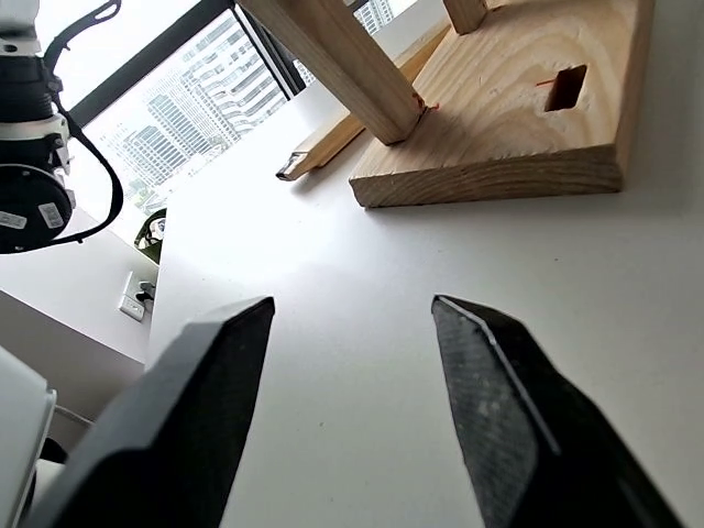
which is deeper the surface at column 343, row 464 or the surface at column 362, row 315
The surface at column 362, row 315 is more distant.
How much further from the lens than the surface at column 635, row 97 is the surface at column 505, row 52 in m?
0.055 m behind.
Tell me which of the surface at column 384, row 450 and the surface at column 436, row 56 sits nearer to the lens.
The surface at column 384, row 450 sits closer.
What is the depth value of the surface at column 668, row 299 in m?
0.108 m, roughly.
